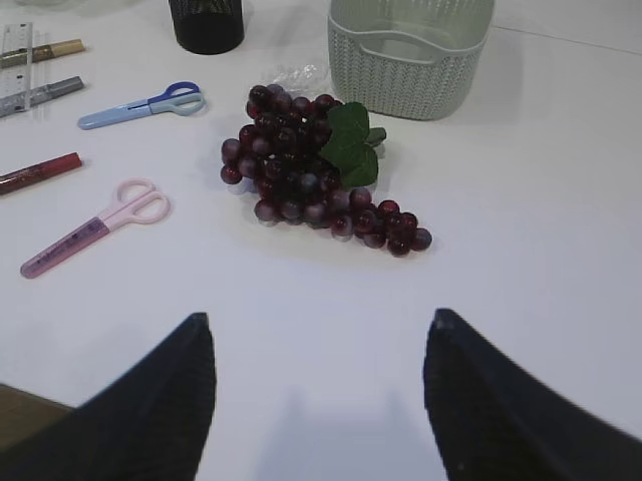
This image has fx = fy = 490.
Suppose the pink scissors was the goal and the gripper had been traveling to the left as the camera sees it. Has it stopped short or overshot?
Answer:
stopped short
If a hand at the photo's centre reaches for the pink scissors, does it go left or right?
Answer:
left
